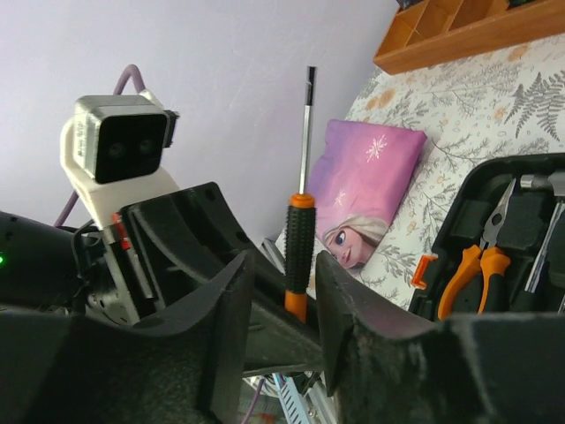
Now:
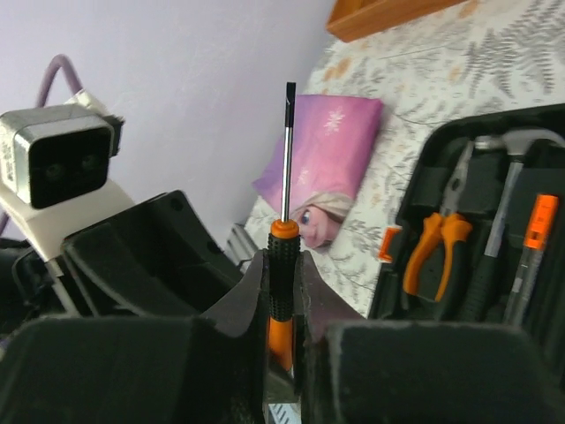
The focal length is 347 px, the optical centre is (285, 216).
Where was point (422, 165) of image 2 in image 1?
[462, 198]
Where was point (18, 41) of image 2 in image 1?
[92, 54]
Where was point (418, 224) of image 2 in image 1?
[455, 254]
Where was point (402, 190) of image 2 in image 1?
[439, 220]
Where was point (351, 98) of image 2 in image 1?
[394, 128]
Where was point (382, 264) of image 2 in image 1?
[415, 290]
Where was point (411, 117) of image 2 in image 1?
[453, 151]
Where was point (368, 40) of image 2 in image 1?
[414, 74]
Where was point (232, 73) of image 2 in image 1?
[278, 96]
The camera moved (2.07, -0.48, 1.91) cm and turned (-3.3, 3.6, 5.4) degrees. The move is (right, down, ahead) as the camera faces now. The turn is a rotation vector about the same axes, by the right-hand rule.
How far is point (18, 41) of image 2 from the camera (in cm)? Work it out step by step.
Match in image 1: (92, 54)
Lens distortion: small
Without the rotation = (92, 54) rotated by (3.3, -3.6, -5.4) degrees = (40, 43)
Disparity in x = 40 - 18 = 22 px
Pixels from centre = 40 - 285 = -245 px
Depth = (focal length · move right - pixels from centre · move ahead) / disparity = (347 · 2.07 - (-245) · 1.91) / 22 = (718.29 - (-467.95)) / 22 = 1186.24 / 22 = 53.9 cm
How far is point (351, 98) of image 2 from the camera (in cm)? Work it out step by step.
Match in image 1: (394, 128)
Lens distortion: small
Without the rotation = (394, 128) rotated by (3.3, -3.6, -5.4) degrees = (363, 99)
Disparity in x = 363 - 351 = 12 px
Pixels from centre = 363 - 285 = 78 px
Depth = (focal length · move right - pixels from centre · move ahead) / disparity = (347 · 2.07 - 78 · 1.91) / 12 = (718.29 - 148.98) / 12 = 569.31 / 12 = 47.4 cm
